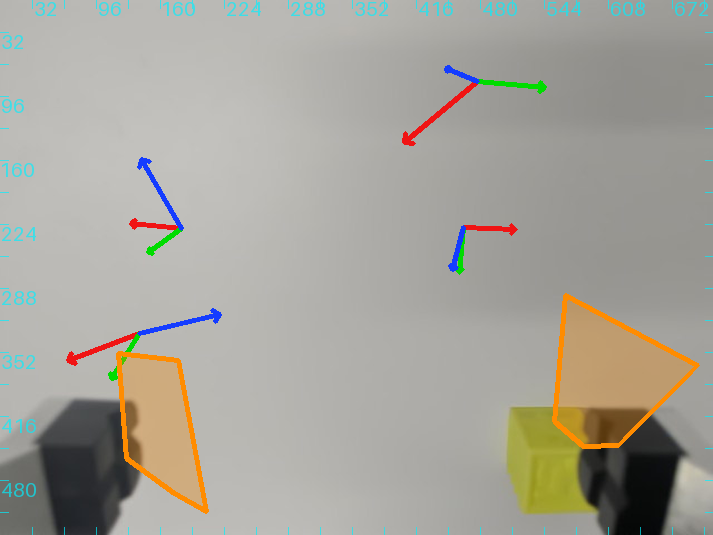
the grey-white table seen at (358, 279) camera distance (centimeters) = 41.7
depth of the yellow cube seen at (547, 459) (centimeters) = 39.8
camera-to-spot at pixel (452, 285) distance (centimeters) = 41.7
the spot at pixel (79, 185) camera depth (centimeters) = 40.2
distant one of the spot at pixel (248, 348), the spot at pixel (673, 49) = spot at pixel (248, 348)
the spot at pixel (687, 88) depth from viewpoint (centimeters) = 37.5
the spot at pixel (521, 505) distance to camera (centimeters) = 42.0
